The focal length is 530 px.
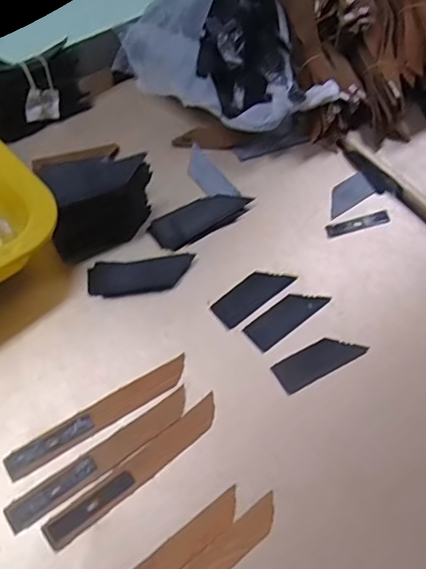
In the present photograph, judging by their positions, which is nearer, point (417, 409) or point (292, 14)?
point (417, 409)

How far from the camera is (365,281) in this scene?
1.301 ft

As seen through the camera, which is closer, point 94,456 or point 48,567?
point 48,567

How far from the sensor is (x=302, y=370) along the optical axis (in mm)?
357

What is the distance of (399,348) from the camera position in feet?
1.219

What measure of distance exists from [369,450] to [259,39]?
1.030 ft

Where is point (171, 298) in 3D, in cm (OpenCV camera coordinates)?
(-3.0, 1.0, 37.7)

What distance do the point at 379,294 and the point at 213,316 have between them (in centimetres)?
12.4

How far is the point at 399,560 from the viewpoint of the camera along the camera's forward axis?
1.007 ft

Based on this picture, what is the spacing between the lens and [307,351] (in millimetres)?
365

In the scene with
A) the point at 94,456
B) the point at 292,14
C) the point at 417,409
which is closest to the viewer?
the point at 94,456

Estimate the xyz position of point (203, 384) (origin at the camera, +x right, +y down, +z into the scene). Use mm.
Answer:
(-7, 66, 346)

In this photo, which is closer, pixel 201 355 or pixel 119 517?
pixel 119 517

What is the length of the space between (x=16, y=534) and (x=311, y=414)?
190mm

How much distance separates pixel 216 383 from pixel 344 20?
0.319 meters

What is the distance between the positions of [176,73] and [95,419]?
289 millimetres

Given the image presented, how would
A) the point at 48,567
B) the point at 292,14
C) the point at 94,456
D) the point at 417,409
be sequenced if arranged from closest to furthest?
the point at 48,567 → the point at 94,456 → the point at 417,409 → the point at 292,14

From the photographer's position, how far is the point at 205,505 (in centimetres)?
31.3

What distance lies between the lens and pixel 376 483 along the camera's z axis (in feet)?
1.081

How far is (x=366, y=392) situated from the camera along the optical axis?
1.169 feet

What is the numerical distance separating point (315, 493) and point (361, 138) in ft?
0.973

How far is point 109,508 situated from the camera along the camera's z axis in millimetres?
306

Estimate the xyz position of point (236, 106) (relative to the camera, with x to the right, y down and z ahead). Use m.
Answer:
(0.020, -0.152, 0.458)
